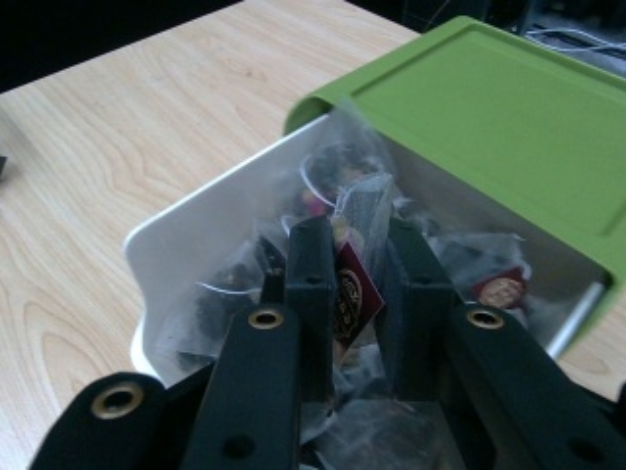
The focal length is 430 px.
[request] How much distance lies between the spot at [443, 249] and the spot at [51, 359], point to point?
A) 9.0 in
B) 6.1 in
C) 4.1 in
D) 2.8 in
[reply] A) 9.0 in
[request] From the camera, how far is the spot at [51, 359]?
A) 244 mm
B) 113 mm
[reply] A) 244 mm
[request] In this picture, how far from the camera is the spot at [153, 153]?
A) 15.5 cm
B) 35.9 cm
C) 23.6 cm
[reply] B) 35.9 cm
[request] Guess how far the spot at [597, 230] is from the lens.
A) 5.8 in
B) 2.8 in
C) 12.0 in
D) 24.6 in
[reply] A) 5.8 in
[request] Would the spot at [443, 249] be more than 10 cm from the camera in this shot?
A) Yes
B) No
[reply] A) Yes
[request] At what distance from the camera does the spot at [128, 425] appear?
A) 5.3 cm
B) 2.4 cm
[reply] A) 5.3 cm
